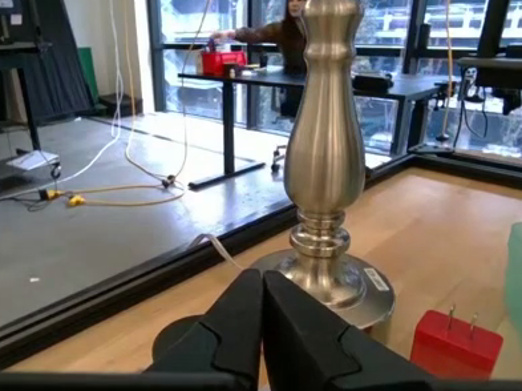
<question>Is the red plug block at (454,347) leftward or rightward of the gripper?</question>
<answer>right</answer>
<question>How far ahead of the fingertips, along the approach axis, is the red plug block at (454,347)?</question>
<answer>4.8 in</answer>
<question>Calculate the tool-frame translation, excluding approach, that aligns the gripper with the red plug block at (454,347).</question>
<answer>5.3 in to the right and 4.4 in down</answer>
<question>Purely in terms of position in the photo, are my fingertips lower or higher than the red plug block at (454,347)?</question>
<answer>higher</answer>
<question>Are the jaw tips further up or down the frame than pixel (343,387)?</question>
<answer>up</answer>
